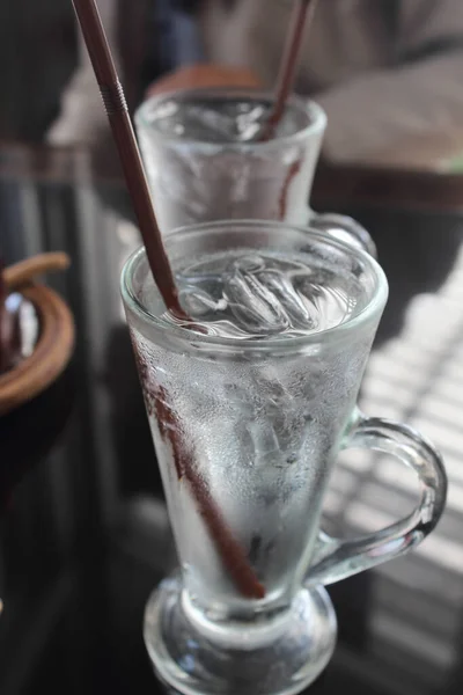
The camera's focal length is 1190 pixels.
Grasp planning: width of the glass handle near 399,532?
1.5 inches
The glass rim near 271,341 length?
2.9 inches
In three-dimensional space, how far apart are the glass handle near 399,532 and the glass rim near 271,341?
3.6 inches
